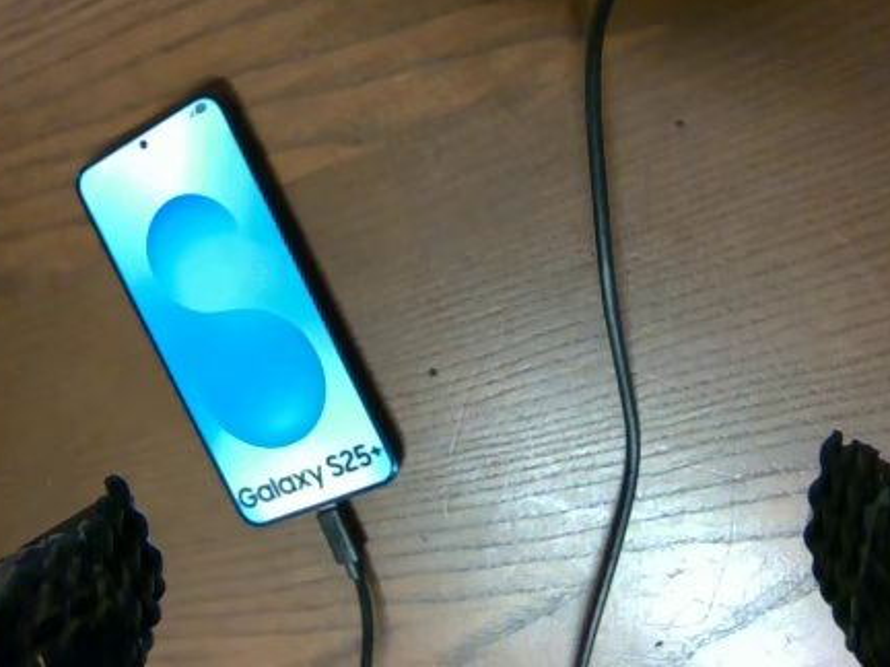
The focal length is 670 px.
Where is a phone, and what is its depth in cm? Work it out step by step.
Location: (180, 190)
Opposite edges: (147, 127), (334, 501)
Span in the image = sqrt((334 - 147)^2 + (501 - 127)^2) = 418 px
True span: about 15.6 cm
Distance = focal length * true span / span in the image = 670 * 15.6 / 418 = 25.0 cm
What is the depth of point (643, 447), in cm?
23.4
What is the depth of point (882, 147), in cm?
20.2
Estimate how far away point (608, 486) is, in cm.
24.0
